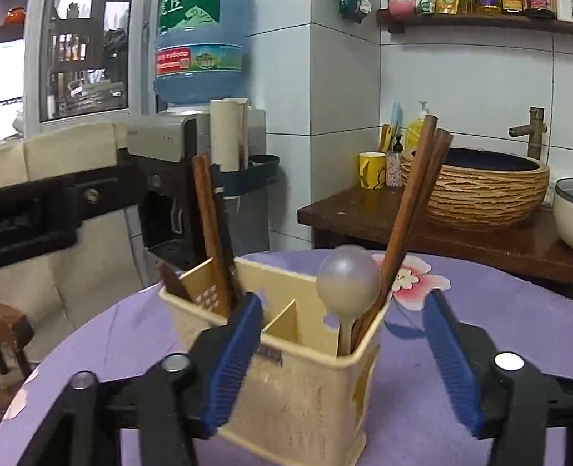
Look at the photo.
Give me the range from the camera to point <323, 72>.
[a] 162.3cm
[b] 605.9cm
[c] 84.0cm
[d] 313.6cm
c

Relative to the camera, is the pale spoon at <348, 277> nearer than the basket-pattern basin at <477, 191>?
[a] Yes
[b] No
a

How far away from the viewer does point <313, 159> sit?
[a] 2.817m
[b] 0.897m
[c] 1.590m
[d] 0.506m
b

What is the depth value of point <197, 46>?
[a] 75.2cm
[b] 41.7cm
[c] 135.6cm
a

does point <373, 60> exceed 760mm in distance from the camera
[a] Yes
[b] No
a

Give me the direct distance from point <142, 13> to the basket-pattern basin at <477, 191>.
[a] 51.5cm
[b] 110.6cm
b

